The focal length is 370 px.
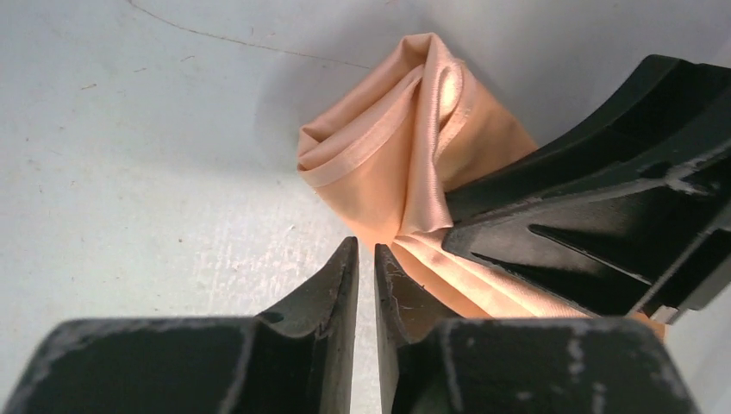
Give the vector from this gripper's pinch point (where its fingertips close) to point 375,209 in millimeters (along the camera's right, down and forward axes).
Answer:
(5, -17, 4)

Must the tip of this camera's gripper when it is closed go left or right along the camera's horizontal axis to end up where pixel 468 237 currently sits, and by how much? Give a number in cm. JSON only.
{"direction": "right", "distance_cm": 4.4}

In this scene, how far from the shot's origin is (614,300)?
0.499ft

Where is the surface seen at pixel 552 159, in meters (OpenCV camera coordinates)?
(0.079, -0.021, 0.158)

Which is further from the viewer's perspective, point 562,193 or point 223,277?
point 223,277

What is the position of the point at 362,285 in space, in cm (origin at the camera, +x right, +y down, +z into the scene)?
(-0.3, 4.3, 20.6)

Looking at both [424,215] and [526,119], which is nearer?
[424,215]

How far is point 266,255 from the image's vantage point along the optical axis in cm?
17.9

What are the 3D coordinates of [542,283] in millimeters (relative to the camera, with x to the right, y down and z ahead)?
(75, 32, 158)

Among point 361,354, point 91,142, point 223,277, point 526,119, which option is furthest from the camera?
point 361,354

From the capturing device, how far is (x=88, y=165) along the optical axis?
140mm

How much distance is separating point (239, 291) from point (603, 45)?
0.747 feet

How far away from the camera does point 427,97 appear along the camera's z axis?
14.5 centimetres

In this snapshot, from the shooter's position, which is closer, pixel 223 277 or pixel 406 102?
pixel 406 102

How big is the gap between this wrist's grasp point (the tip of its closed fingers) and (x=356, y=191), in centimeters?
2.5

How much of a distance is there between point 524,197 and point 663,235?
51 millimetres

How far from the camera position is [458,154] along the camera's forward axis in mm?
169

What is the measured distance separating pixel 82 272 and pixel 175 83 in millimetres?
90

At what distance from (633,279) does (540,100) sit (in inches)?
3.92

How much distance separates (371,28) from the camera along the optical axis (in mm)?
154

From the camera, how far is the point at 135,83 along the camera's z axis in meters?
0.14

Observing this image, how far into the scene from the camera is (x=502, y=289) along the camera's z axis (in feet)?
0.65

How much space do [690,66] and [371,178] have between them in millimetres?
138

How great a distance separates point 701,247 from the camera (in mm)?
142

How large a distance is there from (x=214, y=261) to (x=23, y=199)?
0.238 feet

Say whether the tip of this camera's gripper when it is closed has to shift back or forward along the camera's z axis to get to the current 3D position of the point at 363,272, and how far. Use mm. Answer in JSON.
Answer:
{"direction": "forward", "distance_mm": 54}

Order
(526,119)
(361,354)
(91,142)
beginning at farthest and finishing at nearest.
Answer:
(361,354), (526,119), (91,142)
